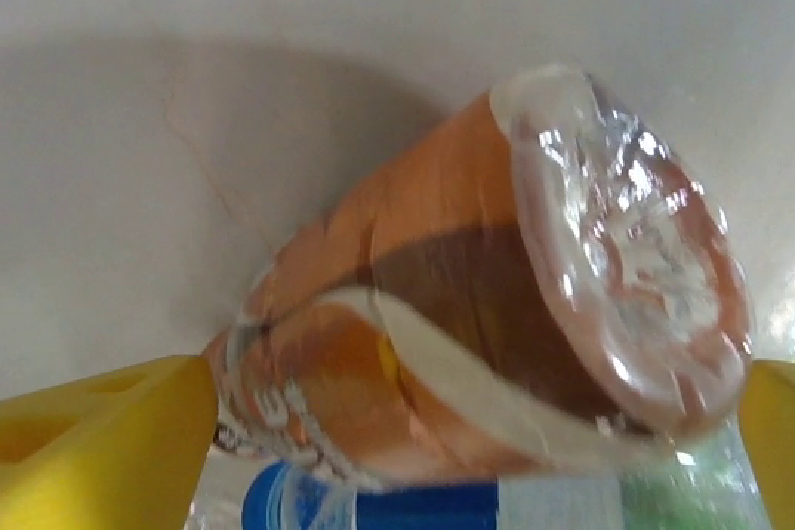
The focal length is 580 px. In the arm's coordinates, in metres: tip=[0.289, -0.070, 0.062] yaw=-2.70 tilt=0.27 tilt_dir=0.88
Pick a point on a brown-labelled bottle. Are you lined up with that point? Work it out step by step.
Brown-labelled bottle: at (489, 296)
Where the gripper would land: (479, 387)
Offset right in the picture ~ 0.003 m
Offset up in the picture ~ 0.026 m
Picture right, in the arm's axes = (cos(yaw), sin(yaw)) = (cos(-2.70), sin(-2.70)) = (-0.904, -0.427)
Picture up, in the arm's axes = (-sin(yaw), cos(yaw)) = (0.427, -0.904)
Move = offset right * picture right + offset up * picture up = 0.003 * (-0.904, -0.427) + 0.026 * (0.427, -0.904) = (0.008, -0.025) m
New position = tip + move = (0.289, -0.070) + (0.008, -0.025) = (0.297, -0.095) m
Distance to move = sqrt(0.008**2 + (-0.025)**2) = 0.026 m
Lined up (within 0.02 m)? 0.026 >= 0.02, so no
